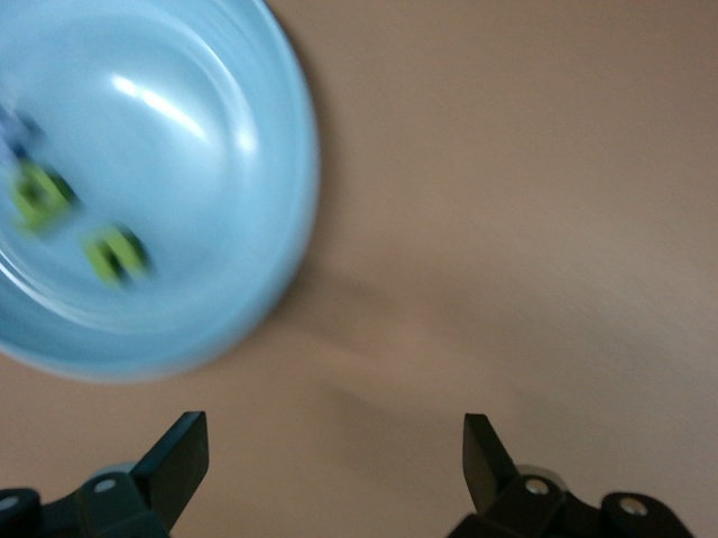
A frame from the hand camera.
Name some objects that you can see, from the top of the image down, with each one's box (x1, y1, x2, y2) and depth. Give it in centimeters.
- blue plate: [0, 0, 319, 381], 19.9 cm
- green letter toy: [12, 160, 74, 233], 20.4 cm
- green letter toy: [84, 228, 147, 286], 20.9 cm

